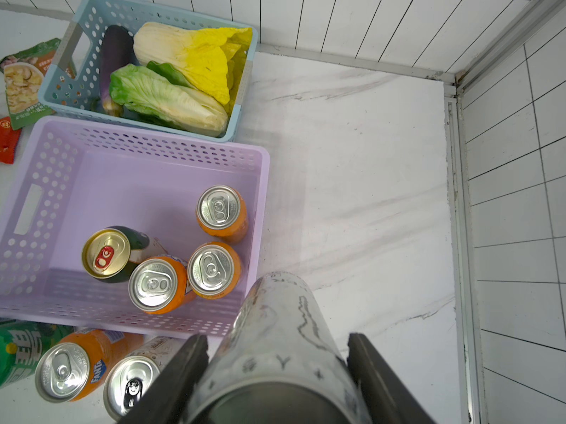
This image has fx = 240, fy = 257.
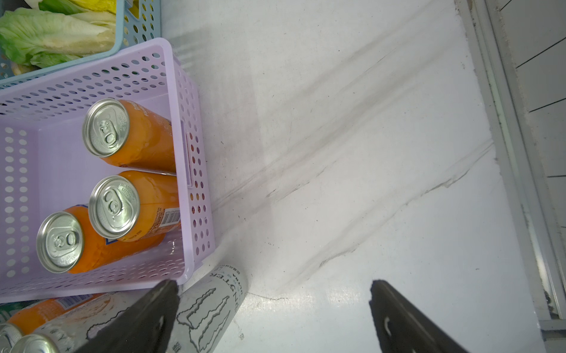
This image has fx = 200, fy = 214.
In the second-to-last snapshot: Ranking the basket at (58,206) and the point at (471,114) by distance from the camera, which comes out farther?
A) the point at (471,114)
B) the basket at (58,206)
A
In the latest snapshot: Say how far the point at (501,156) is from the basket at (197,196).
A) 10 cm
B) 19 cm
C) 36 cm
C
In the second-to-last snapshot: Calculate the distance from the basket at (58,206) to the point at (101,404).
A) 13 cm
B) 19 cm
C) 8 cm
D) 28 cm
D
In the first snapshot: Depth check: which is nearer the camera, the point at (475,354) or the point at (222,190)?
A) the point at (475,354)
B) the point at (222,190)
B
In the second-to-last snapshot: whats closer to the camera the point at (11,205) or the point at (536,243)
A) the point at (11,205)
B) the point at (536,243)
A
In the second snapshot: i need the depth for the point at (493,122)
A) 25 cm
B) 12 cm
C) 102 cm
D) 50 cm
A
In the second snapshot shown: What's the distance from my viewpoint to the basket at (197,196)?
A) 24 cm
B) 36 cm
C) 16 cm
A
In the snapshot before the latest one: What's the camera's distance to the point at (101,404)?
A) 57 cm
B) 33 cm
B
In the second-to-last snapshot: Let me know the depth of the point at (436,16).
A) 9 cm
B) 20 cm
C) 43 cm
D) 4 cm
C
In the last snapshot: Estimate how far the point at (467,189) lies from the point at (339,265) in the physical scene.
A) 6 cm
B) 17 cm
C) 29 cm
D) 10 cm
B
